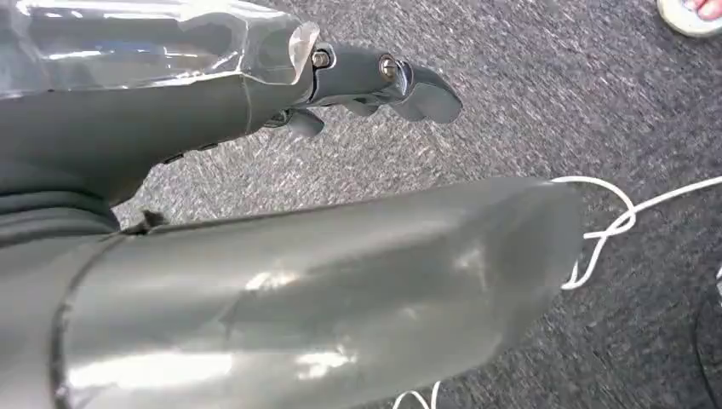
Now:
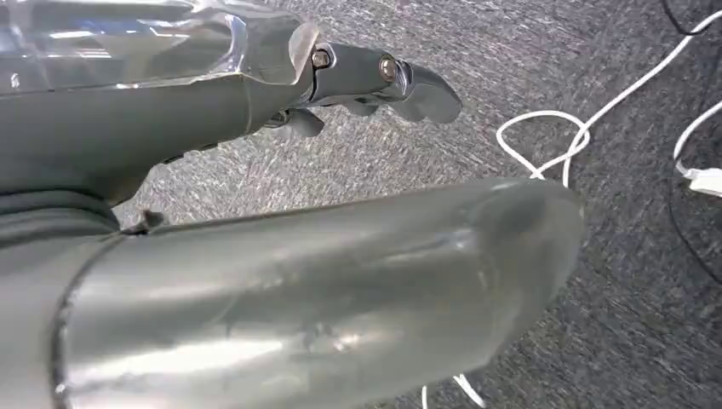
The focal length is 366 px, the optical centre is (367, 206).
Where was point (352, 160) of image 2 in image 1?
[379, 166]
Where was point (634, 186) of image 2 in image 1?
[663, 284]
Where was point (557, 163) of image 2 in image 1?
[591, 237]
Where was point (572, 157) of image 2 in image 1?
[610, 236]
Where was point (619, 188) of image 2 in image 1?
[646, 281]
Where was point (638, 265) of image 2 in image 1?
[639, 361]
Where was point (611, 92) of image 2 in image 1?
[674, 181]
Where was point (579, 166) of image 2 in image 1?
[613, 247]
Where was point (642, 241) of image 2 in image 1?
[652, 340]
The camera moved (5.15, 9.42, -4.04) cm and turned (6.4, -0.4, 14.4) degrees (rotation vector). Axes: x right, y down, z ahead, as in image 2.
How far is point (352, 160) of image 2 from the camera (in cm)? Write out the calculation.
Match in image 1: (379, 166)
Lens distortion: small
With the camera's turn undone = (379, 166) rotated by (-6.4, 0.4, -14.4) degrees = (376, 205)
Shift in y = 205 - 160 = 45 px
Pixels from centre = 205 - 206 = -1 px
Depth = (focal length * move down - pixels from centre * move ahead) / shift = (366 * 9.42 - (-1) * (-4.04)) / 45 = (3447.72 - 4.04) / 45 = 3443.68 / 45 = 76.5 cm
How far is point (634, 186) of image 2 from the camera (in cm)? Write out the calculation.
Match in image 1: (663, 284)
Lens distortion: small
With the camera's turn undone = (663, 284) rotated by (-6.4, 0.4, -14.4) degrees = (688, 249)
Shift in y = 249 - 186 = 63 px
Pixels from centre = 249 - 206 = 43 px
Depth = (focal length * move down - pixels from centre * move ahead) / shift = (366 * 9.42 - 43 * (-4.04)) / 63 = (3447.72 - (-173.72)) / 63 = 3621.44 / 63 = 57.5 cm
